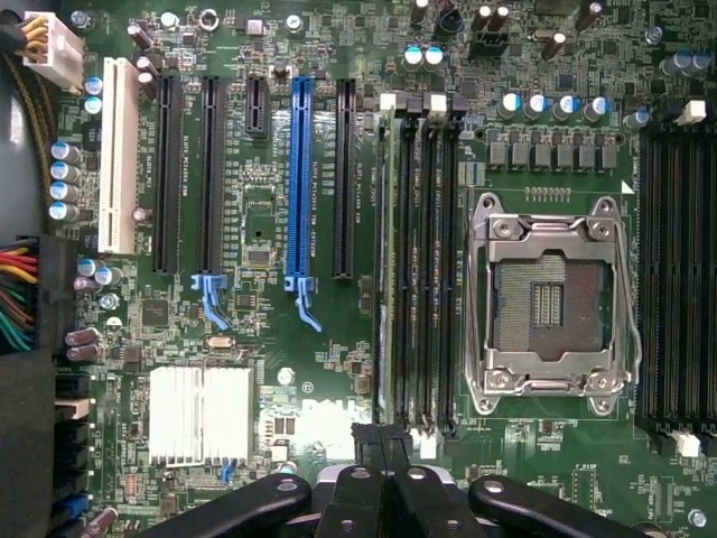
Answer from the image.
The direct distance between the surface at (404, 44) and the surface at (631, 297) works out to 161 mm.
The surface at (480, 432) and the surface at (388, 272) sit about 87 mm from each other.
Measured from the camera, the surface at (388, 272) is 204 mm away.
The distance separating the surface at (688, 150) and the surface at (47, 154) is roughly 300 mm.
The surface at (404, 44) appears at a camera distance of 208 mm.
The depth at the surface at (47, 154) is 202 mm.
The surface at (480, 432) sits 206 mm from the camera.
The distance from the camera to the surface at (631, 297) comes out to 207 mm.
